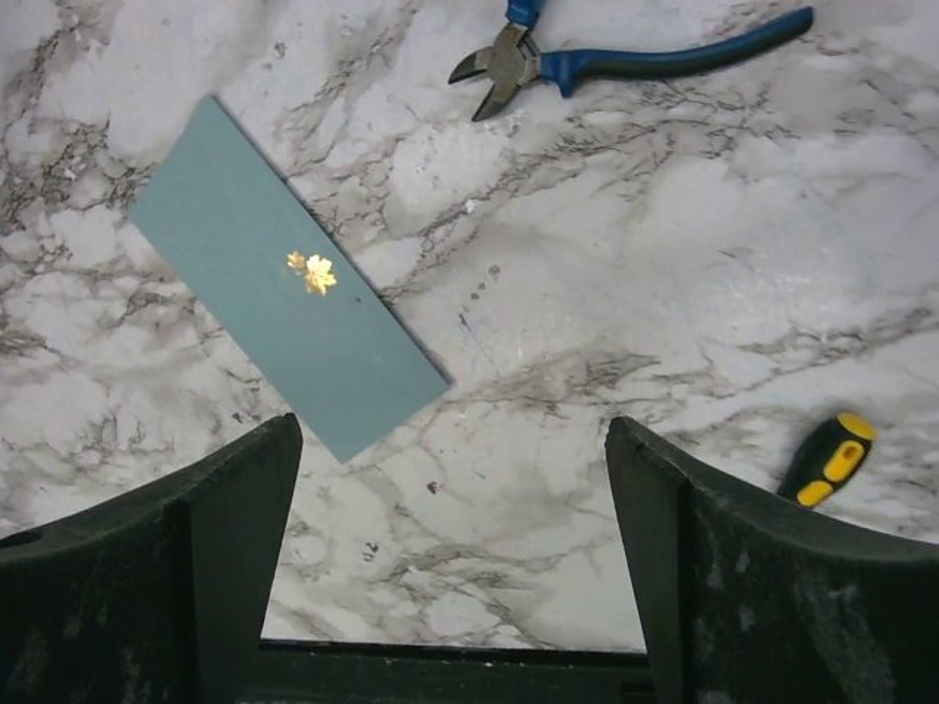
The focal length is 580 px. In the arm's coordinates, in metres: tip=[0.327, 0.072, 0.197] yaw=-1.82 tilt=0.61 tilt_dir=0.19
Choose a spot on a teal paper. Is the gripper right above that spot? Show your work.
Teal paper: pixel (213, 211)
Where the gripper would land: (561, 289)
Offset right in the image ~ -0.218 m
Offset up in the image ~ 0.042 m
Image right, in the arm's axes = (cos(yaw), sin(yaw)) = (cos(-1.82), sin(-1.82)) = (-0.247, -0.969)
Image up, in the arm's axes = (-sin(yaw), cos(yaw)) = (0.969, -0.247)
Move = offset right * image right + offset up * image up = -0.218 * (-0.247, -0.969) + 0.042 * (0.969, -0.247) = (0.095, 0.201) m
New position = tip + move = (0.327, 0.072) + (0.095, 0.201) = (0.422, 0.273) m
Length of the move = sqrt(0.095**2 + 0.201**2) = 0.222 m
Lined up (within 0.02 m)? 0.222 >= 0.02, so no
